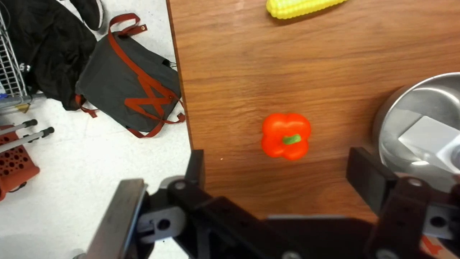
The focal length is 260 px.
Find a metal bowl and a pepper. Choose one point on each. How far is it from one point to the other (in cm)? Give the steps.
Metal bowl: pixel (428, 99), depth ≈ 27.7 cm
Pepper: pixel (286, 130), depth ≈ 25.3 cm
Gap across the image ≈ 15.8 cm
Depth gap = 27.7 - 25.3 = 2.4 cm
Distance = √(gap across the image² + depth gap²) = √(15.8² + 2.4²) = 16.0 cm
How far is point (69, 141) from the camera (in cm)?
117.3
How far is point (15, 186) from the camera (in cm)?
109.5
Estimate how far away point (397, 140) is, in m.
0.288
